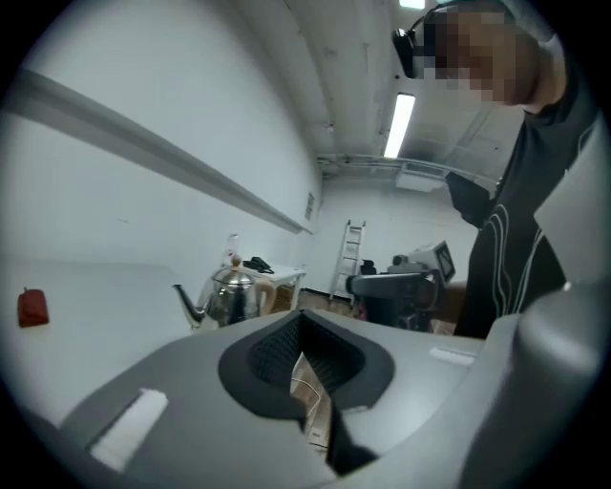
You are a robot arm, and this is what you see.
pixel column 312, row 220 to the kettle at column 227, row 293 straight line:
3.14 meters.
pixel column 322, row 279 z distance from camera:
3.53 meters.
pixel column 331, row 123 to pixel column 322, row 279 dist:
3.23 meters.
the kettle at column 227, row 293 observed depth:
0.24 meters.
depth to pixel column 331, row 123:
1.81 meters.
